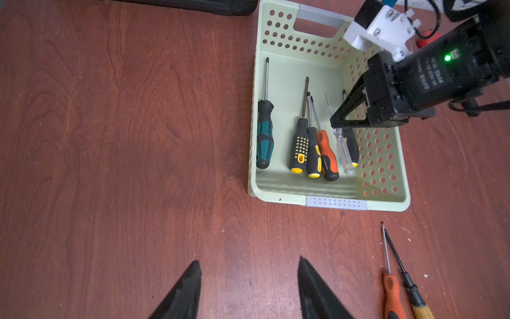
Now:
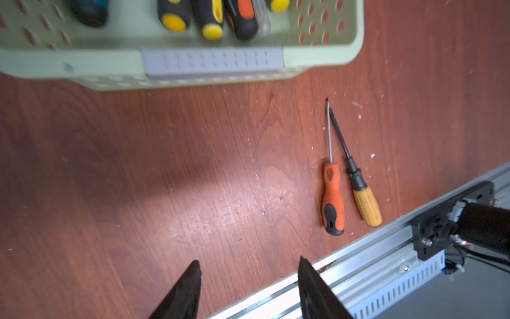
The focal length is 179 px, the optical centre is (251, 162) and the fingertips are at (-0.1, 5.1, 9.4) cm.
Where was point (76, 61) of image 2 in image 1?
[283, 197]
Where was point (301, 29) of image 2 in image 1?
[364, 179]
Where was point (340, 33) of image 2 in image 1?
[395, 192]
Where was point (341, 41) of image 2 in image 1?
[398, 200]
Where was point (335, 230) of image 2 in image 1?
out of view
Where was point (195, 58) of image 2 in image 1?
[327, 200]
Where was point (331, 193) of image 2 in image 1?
[393, 301]
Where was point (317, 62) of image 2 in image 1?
[384, 209]
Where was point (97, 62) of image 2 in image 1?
[289, 198]
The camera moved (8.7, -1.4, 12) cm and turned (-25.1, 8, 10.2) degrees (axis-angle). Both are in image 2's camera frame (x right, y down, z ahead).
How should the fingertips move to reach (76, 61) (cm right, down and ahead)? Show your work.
Same point in image 1: (283, 197)
Lens distortion: small
Without the rotation = (283, 197) rotated by (25.1, -8, -10.2) degrees = (256, 114)
Shift in x = 256 − 76 = 180 px
Pixels from centre = 256 − 251 = 5 px
Depth = (focal length × move right − pixels from centre × move ahead) / shift = (179 × 8.7 − 5 × 12) / 180 = (1557.3 − 60) / 180 = 1497.3 / 180 = 8.3 cm
Right of the camera ≈ -8.2 cm
Down from the camera ≈ -4.4 cm
From the fingertips = (right, down, depth) − fingertips = (-8.2, -4.4, 8.3) − (-0.1, 5.1, 9.4) = (-8.1, -9.5, -1.1) cm
If I closed now, would that point be between the fingertips? no
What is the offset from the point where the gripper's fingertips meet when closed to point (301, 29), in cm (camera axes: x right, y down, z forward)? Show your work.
Same point in image 1: (364, 179)
Lens distortion: small, but non-square pixels can throw off triangulation
Depth ≈ 17.6 cm
Right of the camera ≈ 4.9 cm
Down from the camera ≈ -12.3 cm
From the fingertips = (right, down, depth) − fingertips = (4.9, -12.3, 17.6) − (-0.1, 5.1, 9.4) = (5.0, -17.4, 8.2) cm
If I closed now, would that point be between the fingertips? no
